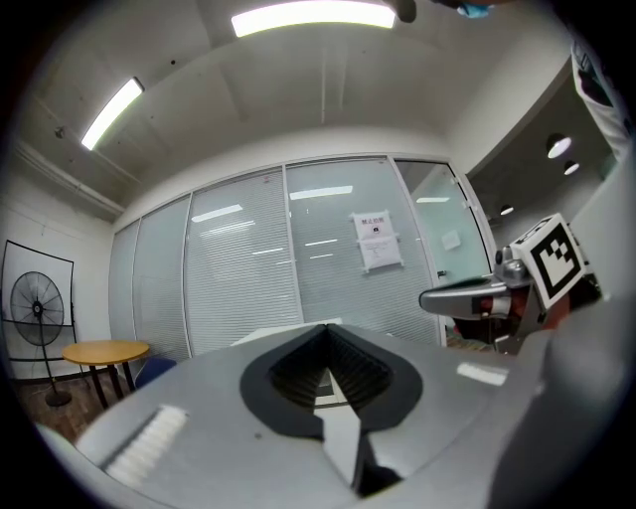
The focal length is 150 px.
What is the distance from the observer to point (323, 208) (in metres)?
1.217

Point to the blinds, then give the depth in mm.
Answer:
[243, 279], 1096 mm

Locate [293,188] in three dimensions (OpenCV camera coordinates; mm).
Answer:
(-232, -580, 1275)

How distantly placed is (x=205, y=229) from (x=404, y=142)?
93.63 inches

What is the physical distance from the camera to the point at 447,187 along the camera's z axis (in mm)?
1428

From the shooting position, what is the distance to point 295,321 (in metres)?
1.012

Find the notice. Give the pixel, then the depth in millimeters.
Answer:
(378, 242), 1123 millimeters

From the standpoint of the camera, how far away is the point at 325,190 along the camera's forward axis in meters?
1.258

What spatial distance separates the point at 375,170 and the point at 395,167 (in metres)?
0.225

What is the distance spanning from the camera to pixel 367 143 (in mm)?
1391

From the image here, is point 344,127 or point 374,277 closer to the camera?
point 374,277

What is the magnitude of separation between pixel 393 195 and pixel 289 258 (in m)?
1.065

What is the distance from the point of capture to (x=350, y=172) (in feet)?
4.266

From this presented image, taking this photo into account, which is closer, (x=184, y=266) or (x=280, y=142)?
(x=184, y=266)

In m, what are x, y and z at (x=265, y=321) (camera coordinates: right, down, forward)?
(-0.397, 0.513, 1.017)

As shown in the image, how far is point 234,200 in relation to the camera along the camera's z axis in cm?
128.0

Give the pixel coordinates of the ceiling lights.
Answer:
(313,17)

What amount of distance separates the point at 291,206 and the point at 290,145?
800 millimetres

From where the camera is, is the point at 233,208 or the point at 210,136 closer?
the point at 233,208

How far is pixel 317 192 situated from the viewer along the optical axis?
4.119 feet
